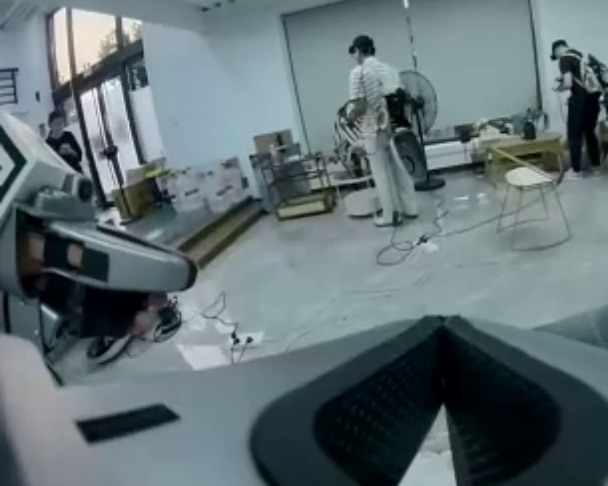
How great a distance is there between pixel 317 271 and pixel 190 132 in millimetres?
3652

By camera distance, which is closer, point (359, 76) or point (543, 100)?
point (359, 76)

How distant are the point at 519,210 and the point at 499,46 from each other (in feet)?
8.447

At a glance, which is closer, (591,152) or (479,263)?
(479,263)

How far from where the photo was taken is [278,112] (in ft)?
13.975

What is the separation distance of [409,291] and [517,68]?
3.538 metres

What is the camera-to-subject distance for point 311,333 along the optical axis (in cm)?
182.6

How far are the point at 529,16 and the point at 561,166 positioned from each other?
7.377 feet

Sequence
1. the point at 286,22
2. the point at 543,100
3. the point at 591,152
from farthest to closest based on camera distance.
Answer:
the point at 286,22 → the point at 543,100 → the point at 591,152

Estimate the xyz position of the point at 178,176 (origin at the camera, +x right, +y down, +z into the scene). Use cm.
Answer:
(-172.8, -82.2, 424.9)

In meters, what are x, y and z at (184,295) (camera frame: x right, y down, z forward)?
(-1.025, 0.459, 2.785)

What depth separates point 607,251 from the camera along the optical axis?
1.242 metres

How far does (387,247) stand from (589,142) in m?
2.502

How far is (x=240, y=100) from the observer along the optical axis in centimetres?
436.8

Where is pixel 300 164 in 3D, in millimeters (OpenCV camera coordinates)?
(-80, -967, 3820)

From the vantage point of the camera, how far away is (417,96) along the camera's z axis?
9.860 ft

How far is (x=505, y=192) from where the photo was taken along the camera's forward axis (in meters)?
2.550

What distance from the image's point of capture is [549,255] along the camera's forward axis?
4.895 ft

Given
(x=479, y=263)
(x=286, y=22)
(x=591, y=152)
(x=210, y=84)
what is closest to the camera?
(x=479, y=263)

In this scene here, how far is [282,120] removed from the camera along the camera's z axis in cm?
429.4

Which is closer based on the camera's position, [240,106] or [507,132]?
[507,132]

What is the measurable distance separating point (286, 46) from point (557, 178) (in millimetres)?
4042

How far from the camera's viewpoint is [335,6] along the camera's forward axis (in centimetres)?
340.5
